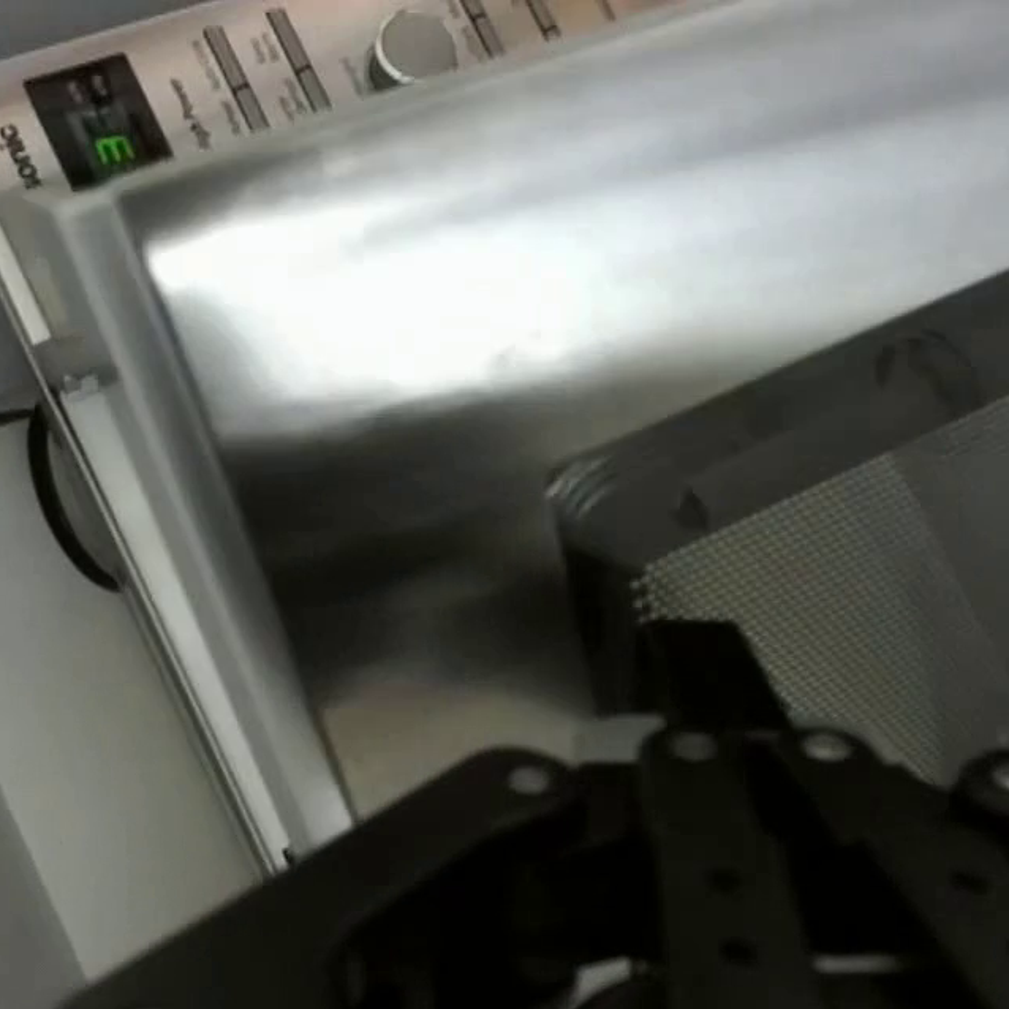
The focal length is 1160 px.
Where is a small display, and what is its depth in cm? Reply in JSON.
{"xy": [89, 100], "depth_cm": 35.0}
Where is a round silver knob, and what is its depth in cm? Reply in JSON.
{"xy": [419, 49], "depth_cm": 36.0}
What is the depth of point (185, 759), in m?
0.63
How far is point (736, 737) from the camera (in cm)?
13.6
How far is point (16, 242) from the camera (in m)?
0.34
